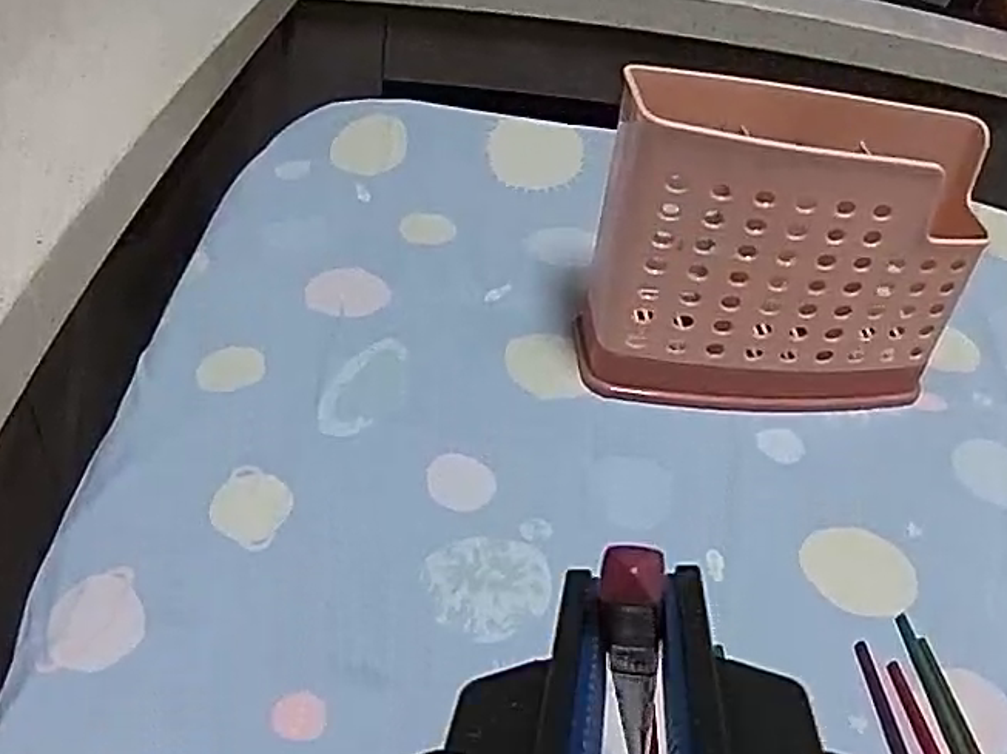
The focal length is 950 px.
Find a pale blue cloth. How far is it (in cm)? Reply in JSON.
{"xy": [333, 514], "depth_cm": 36.1}
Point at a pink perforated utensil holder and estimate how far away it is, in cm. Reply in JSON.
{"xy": [787, 242], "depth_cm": 40.7}
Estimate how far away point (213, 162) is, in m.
0.593
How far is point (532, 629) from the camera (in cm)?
34.1
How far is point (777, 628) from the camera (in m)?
0.363
